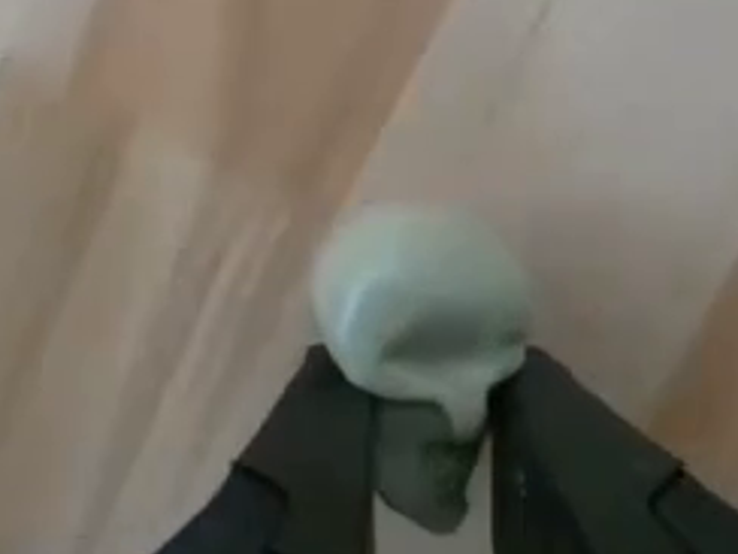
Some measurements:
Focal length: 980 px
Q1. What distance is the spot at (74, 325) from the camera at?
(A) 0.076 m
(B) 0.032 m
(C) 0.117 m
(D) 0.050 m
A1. C

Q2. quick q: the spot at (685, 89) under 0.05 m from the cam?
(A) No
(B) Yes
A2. A

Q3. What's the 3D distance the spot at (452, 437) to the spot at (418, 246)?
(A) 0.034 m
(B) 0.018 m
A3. B

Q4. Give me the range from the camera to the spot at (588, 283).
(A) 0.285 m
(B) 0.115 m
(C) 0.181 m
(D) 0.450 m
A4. B

